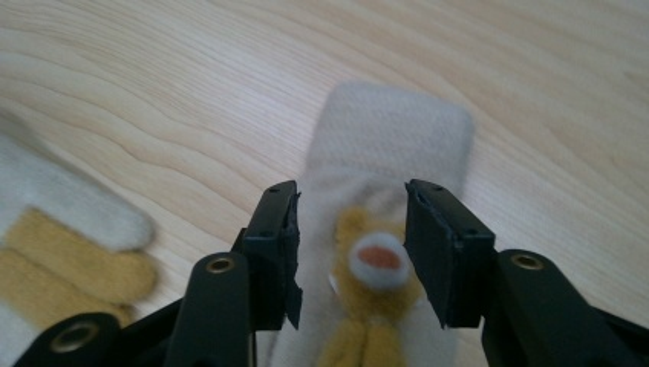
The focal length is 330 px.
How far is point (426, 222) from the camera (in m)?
0.09
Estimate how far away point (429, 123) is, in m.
0.17
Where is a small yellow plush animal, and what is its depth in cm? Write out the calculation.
Location: (375, 283)
Opposite edges: (335, 286), (418, 297)
Size in pixels = √((418 - 335)² + (297 - 286)²) = 84 px
True size ≈ 3.5 cm
Distance = focal length · true size / size in pixels = 330 · 3.5 / 84 = 13.8 cm
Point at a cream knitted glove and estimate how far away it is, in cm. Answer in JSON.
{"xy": [392, 138], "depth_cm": 17.3}
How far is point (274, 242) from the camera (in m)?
0.07
